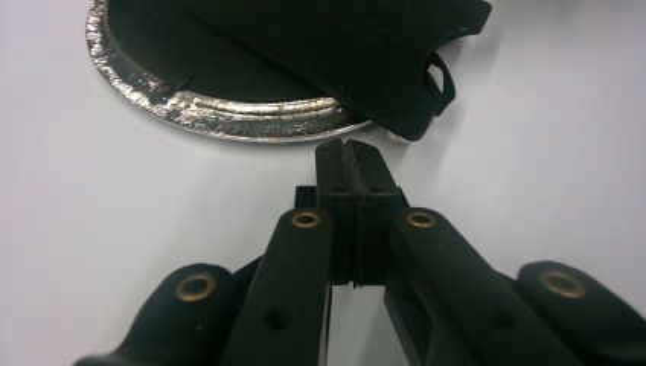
Input: Report the depth value at the spot at column 8, row 237.
Output: 12.4 cm
Input: Report the depth value at the spot at column 364, row 16.
Output: 13.2 cm
Input: Report the depth value at the spot at column 361, row 192.
Output: 7.8 cm
Input: Report the depth value at the spot at column 172, row 35.
Output: 14.7 cm
Input: Report the depth value at the spot at column 456, row 95.
Output: 13.3 cm
Input: Report the depth value at the spot at column 381, row 206.
Output: 7.7 cm
Input: Give the depth of the spot at column 489, row 191 relative to the camera.
Output: 11.5 cm
